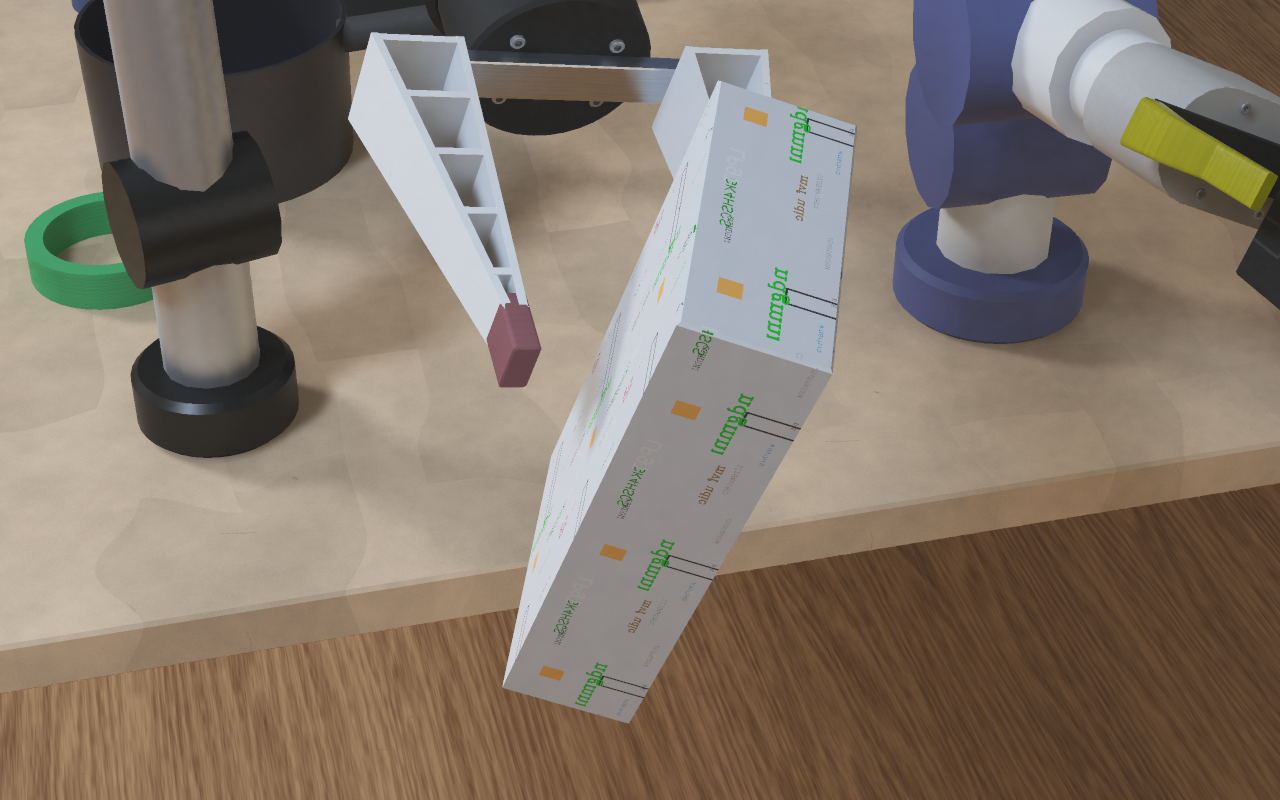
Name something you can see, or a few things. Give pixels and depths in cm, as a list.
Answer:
- box (687, 401): 52.9 cm

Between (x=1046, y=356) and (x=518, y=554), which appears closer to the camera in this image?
(x=518, y=554)

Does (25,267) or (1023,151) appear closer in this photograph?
(1023,151)

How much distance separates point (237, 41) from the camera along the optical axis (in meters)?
1.43

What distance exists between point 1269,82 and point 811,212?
2.45 meters

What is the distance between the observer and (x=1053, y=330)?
120.8 cm

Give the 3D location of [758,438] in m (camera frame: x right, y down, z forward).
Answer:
(0.030, 0.010, 0.536)

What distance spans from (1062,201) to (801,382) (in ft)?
2.83

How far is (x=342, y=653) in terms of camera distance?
190.1 cm

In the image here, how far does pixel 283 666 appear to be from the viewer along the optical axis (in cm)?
188.6

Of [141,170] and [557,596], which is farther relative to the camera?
[141,170]

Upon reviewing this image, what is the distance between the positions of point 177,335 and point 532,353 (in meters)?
0.53

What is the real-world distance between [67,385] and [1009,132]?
53.5cm

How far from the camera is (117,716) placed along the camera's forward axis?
1.83 m

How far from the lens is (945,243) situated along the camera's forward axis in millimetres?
1213

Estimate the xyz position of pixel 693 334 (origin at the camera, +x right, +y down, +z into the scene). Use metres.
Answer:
(0.013, -0.016, 0.510)

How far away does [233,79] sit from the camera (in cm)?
126.7

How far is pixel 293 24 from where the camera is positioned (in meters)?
1.41
